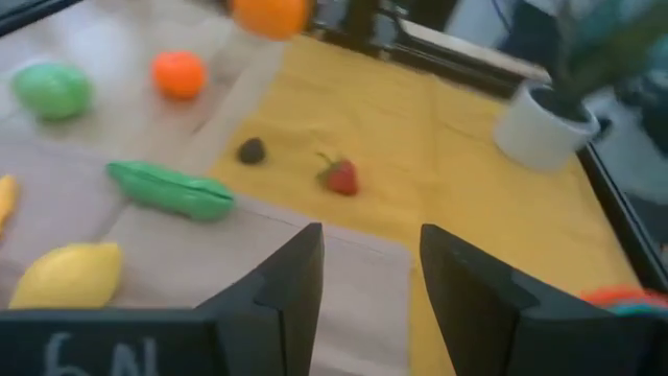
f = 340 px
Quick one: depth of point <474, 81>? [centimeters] Approximately 56 cm.
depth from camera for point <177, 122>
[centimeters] Approximately 33 cm.
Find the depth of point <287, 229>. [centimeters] Approximately 28 cm.
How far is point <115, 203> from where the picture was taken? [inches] Approximately 10 in.
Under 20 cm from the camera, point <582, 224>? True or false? False.
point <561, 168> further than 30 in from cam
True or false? False.
